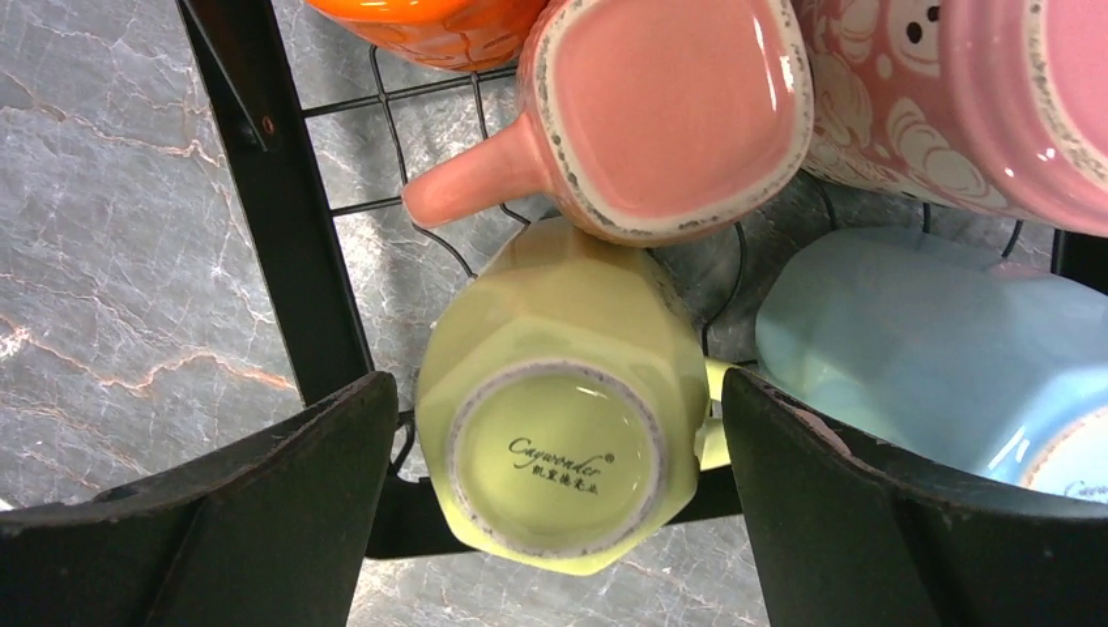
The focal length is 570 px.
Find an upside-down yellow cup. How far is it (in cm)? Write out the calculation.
Location: (562, 431)
Opposite edges: (423, 357), (696, 433)
Apparent size = √((696 − 423)² + (433 − 357)²) = 283 px
Physical size ≈ 6.4 cm
Distance from the camera = focal length × physical size / apparent size = 570 × 6.4 / 283 = 12.9 cm
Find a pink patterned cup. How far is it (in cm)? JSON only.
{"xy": [941, 105], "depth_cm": 10.2}
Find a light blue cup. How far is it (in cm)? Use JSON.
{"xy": [915, 340], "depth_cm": 13.9}
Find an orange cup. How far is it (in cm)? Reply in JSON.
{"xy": [431, 26], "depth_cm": 13.2}
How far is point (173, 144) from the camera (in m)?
0.236
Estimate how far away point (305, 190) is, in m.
0.204
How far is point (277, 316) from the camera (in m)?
0.178
